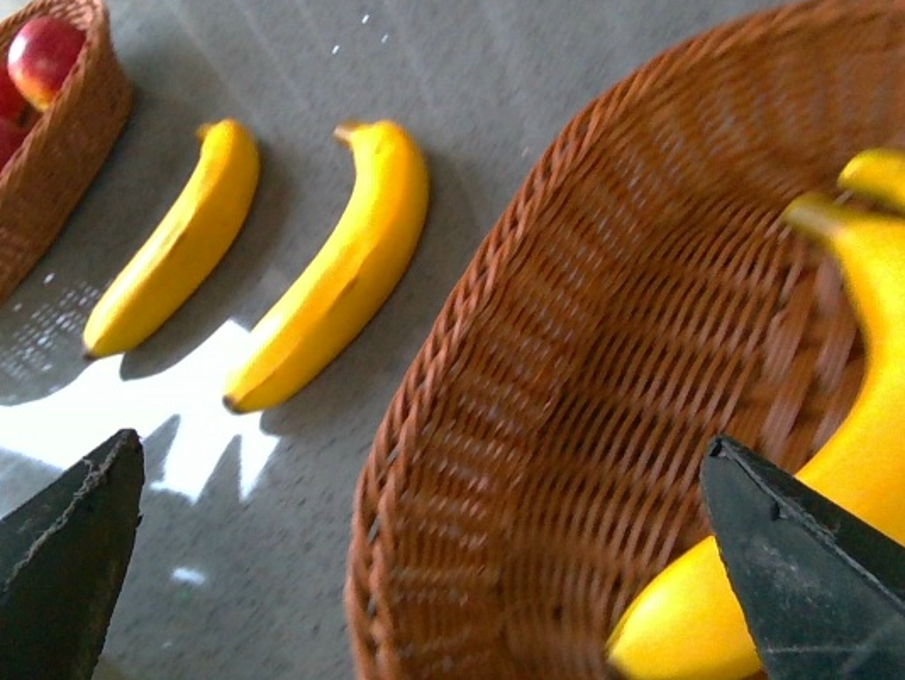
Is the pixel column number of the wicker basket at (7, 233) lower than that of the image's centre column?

Yes

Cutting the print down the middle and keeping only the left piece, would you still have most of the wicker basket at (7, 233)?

Yes

